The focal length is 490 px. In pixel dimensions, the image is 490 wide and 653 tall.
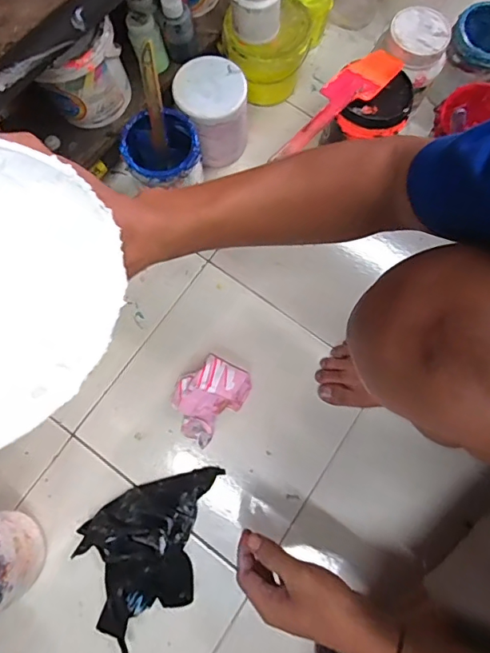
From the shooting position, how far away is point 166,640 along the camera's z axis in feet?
2.148

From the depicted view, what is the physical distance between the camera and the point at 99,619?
0.632m

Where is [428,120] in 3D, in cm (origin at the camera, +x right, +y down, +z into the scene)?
(30.4, -34.5, 75.5)

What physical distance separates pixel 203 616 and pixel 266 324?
0.372 m

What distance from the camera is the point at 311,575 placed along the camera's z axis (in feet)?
1.561

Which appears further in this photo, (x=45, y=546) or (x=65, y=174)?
(x=45, y=546)

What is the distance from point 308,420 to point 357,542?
0.162 m

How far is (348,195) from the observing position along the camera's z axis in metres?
0.380

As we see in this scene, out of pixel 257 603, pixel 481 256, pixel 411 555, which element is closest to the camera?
pixel 481 256

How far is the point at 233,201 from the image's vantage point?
13.48 inches

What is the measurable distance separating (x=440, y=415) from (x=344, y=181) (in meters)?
0.192

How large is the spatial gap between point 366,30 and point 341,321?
0.524m

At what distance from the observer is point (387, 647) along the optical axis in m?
0.445

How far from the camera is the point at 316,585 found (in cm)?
47.0

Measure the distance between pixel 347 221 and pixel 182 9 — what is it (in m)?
0.412

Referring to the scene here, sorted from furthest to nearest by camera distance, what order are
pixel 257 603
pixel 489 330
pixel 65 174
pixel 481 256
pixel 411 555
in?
pixel 411 555, pixel 257 603, pixel 481 256, pixel 489 330, pixel 65 174

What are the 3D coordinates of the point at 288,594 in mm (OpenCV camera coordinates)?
(39, 233, 475)

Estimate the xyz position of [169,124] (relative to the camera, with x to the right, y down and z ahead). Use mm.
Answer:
(-103, -282, 635)

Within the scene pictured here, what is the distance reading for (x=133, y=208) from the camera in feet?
1.032

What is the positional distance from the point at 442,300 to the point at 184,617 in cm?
57.0

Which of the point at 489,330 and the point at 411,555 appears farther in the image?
the point at 411,555

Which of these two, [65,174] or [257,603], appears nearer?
[65,174]

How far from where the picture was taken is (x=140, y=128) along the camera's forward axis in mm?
643
